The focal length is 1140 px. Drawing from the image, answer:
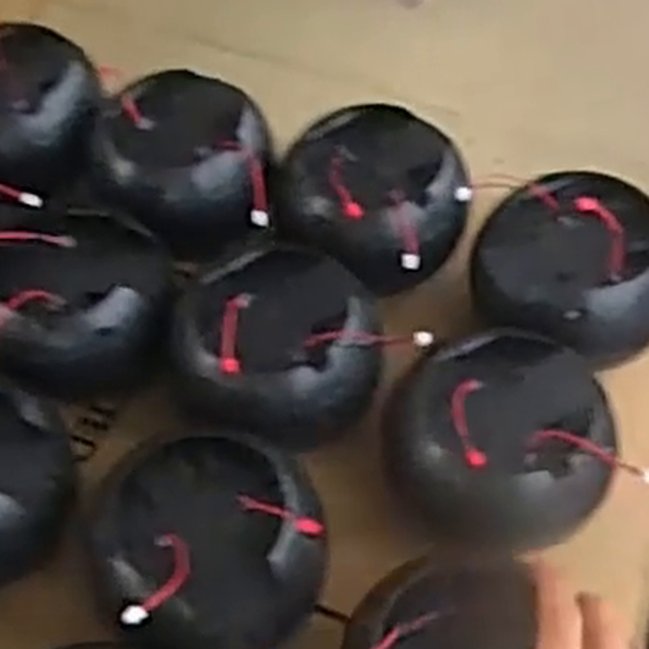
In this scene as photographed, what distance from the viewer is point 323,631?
1.947 feet

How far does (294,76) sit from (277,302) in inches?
47.72

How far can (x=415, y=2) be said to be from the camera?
6.480 ft

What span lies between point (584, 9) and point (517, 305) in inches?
56.67

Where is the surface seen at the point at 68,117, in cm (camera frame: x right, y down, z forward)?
(-17.8, -14.3, 78.6)

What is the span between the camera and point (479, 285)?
0.73 meters

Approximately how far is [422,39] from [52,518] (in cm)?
144.4

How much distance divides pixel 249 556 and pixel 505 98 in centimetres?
141.0

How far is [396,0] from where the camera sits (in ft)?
6.49

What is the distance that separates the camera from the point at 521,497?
613 millimetres

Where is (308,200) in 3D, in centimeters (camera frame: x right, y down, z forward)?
(-1.1, -8.0, 73.8)

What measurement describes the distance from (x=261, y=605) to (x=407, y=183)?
0.30m

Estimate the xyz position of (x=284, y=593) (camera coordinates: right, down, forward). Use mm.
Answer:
(-21, 141, 593)

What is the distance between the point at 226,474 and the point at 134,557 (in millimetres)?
67

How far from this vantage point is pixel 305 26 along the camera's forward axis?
1903 mm

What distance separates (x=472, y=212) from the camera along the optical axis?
0.75 meters

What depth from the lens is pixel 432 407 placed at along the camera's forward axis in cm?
63.4

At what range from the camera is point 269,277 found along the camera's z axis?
0.70 meters
